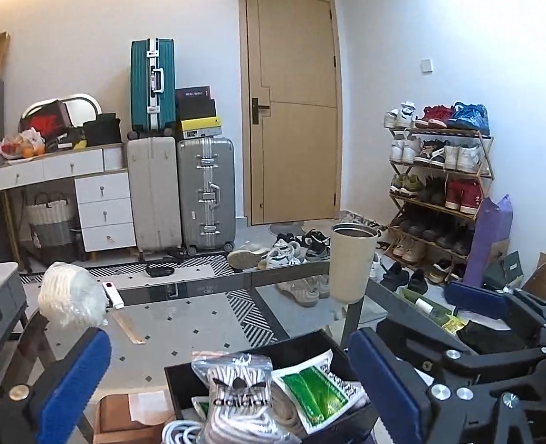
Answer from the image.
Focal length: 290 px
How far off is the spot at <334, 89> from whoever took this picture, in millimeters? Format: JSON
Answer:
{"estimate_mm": 2375}
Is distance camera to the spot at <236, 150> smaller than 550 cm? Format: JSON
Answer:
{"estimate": true}
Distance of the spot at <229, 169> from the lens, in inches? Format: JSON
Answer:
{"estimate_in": 68.4}
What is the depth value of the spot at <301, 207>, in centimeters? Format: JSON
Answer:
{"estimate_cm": 256.3}
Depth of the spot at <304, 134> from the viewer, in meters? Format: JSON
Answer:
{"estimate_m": 2.387}
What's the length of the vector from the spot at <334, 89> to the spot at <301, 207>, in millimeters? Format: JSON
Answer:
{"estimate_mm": 1119}
